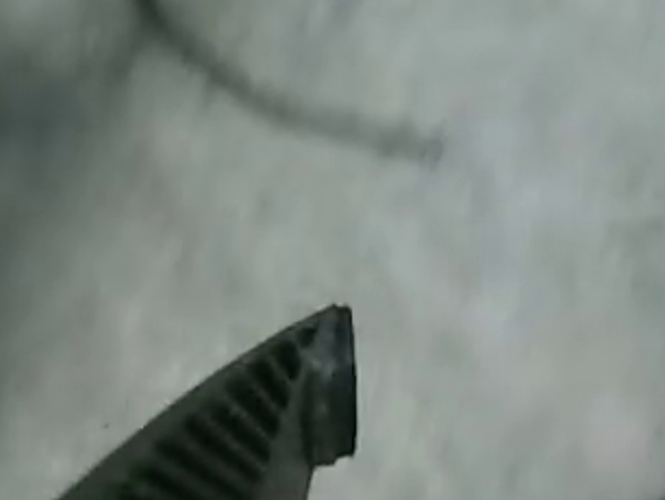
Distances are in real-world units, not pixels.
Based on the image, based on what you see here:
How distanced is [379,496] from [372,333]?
0.048 meters

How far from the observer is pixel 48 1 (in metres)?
0.283

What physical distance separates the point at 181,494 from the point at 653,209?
0.729 feet

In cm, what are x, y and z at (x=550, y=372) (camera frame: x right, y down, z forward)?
(6.5, 3.7, 29.3)

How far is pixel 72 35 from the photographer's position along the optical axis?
0.283 meters

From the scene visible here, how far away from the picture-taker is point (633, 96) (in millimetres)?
285

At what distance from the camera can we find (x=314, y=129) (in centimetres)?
28.5

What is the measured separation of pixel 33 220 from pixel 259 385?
0.189 m

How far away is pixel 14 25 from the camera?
0.283 meters

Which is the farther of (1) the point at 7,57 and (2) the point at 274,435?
(1) the point at 7,57

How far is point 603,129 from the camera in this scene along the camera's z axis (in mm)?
286

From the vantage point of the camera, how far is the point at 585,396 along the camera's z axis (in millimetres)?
294

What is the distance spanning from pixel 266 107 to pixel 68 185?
0.196 feet

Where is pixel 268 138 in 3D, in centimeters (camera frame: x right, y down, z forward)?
(-1.8, -3.2, 28.5)

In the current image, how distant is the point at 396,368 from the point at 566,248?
6.1 centimetres

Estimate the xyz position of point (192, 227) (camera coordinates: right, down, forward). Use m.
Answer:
(-0.040, -0.007, 0.288)

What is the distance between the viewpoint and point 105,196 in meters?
0.287

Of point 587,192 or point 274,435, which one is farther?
point 587,192

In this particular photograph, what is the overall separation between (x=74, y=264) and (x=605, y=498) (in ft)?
0.558

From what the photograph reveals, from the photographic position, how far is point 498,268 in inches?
11.38
